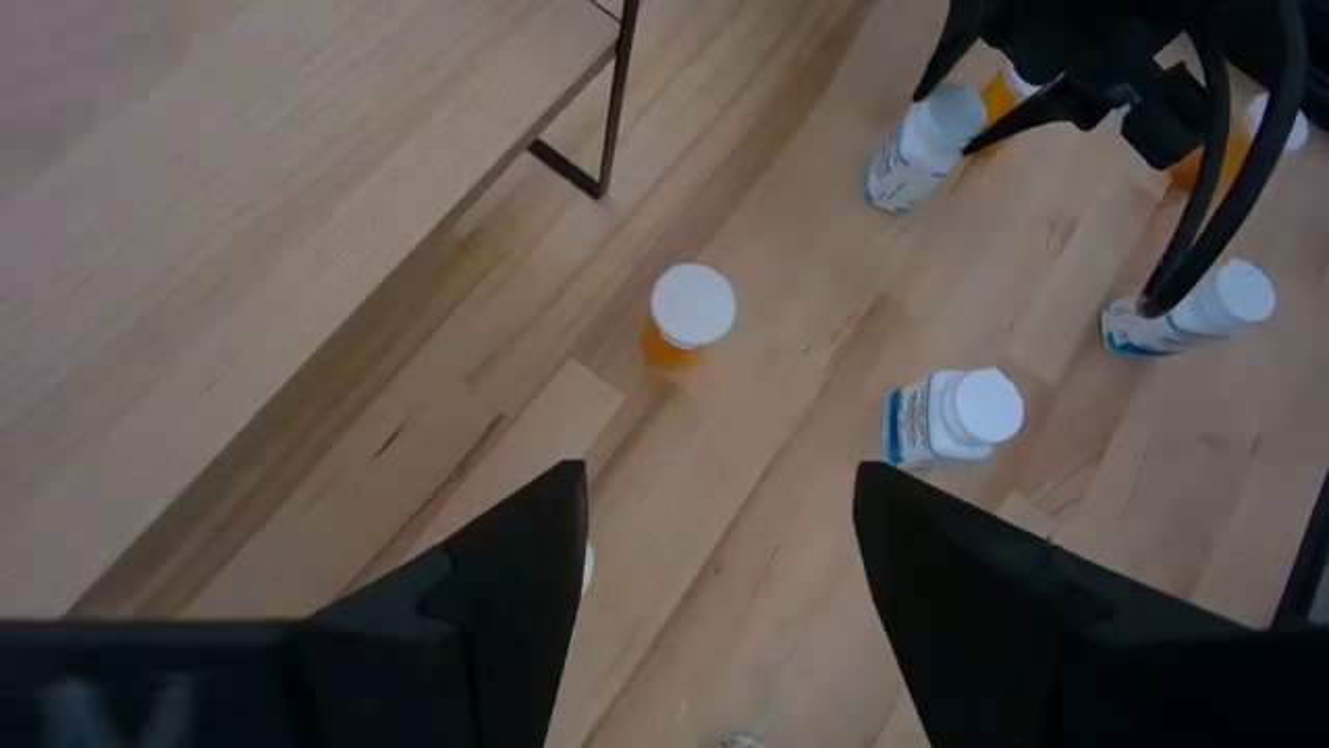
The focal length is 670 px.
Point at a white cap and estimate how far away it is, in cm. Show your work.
Position in the image: (694, 304)
Opposite edges: (651, 306), (736, 306)
Size in pixels = 736 - 651 = 85 px
Physical size ≈ 4.5 cm
Depth = focal length × physical size / size in pixels = 670 × 4.5 / 85 = 35.5 cm
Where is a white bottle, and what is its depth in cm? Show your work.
Position in the image: (952, 414)
Opposite edges: (947, 370), (957, 461)
Size in pixels = √((957 - 947)² + (461 - 370)²) = 92 px
Physical size ≈ 5.0 cm
Depth = focal length × physical size / size in pixels = 670 × 5.0 / 92 = 36.4 cm
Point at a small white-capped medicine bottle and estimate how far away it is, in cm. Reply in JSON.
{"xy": [1230, 302], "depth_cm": 39.2}
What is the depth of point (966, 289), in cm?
46.1
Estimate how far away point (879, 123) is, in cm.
48.1
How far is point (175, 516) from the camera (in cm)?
22.5
